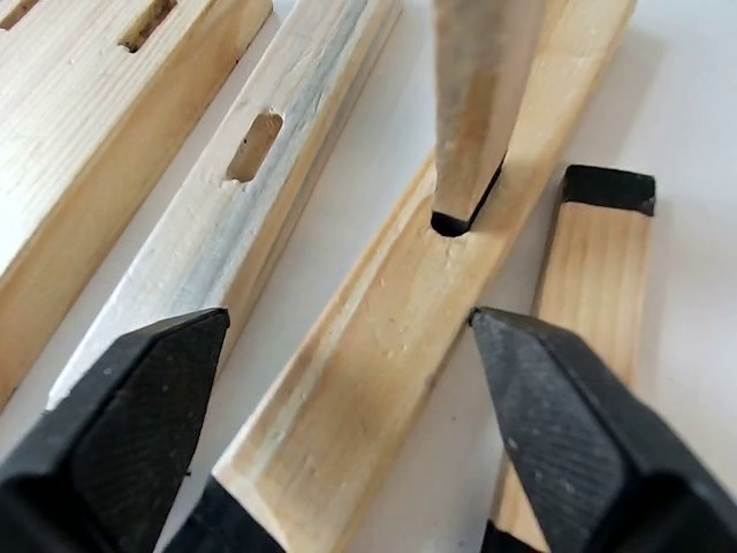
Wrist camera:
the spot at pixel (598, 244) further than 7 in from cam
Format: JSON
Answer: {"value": false}
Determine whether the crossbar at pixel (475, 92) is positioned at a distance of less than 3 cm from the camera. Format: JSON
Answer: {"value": false}
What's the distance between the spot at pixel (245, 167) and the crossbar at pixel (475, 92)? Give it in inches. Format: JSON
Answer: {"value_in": 3.5}
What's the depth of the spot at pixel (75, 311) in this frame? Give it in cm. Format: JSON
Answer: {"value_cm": 13.4}
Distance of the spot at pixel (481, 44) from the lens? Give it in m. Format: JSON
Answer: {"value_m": 0.056}
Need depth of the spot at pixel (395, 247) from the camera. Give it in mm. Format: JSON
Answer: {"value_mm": 107}
